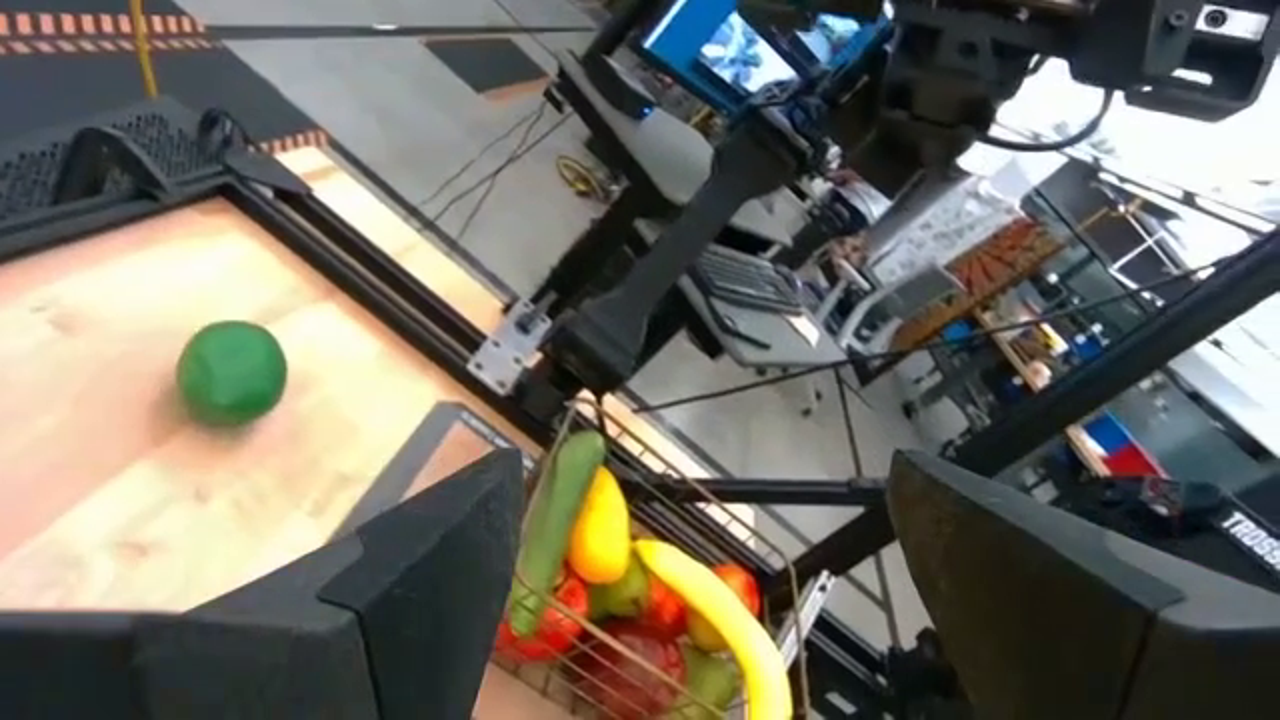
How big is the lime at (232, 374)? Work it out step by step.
Physical span ≈ 7.4 cm
Endpoints: (232, 321), (232, 425)
Span in pixels = 425 − 321 = 104 px
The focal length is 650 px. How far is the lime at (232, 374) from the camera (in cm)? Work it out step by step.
Depth = focal length × physical span ÷ span in pixels = 650 × 7.4 ÷ 104 = 46.2 cm
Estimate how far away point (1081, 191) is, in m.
4.35
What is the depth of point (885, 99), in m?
0.29
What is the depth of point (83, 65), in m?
1.73
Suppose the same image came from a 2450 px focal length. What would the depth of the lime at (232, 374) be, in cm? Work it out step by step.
Depth = focal length × physical span ÷ span in pixels = 2450 × 7.4 ÷ 104 = 174.3 cm
